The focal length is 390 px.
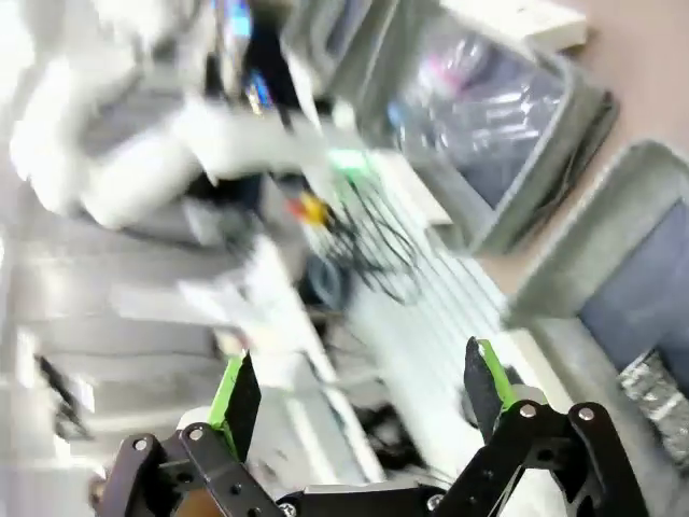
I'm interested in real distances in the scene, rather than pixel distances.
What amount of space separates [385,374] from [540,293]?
0.594 m

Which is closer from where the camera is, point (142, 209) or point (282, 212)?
point (142, 209)

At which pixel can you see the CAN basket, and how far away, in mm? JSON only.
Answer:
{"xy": [644, 179], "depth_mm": 256}

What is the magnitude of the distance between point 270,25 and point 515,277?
64.50 inches

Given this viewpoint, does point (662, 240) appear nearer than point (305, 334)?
Yes

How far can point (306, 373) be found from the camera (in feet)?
3.039

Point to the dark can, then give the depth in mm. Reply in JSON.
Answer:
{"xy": [656, 388], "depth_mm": 243}

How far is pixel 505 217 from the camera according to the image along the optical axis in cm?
34.1

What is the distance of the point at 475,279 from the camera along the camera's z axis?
2.132 feet

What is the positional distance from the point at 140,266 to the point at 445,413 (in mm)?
3021

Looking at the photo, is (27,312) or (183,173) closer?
(183,173)

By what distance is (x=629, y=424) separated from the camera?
0.279 metres

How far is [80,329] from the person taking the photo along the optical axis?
2.489 metres

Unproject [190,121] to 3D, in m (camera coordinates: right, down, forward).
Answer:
(-0.303, -0.284, 0.697)

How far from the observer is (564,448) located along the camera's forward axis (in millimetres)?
86

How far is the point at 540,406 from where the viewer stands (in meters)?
0.097

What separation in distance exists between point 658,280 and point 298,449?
3.301ft

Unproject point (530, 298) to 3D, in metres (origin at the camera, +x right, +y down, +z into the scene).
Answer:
(0.172, 0.031, 0.336)

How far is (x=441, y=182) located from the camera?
0.494 meters
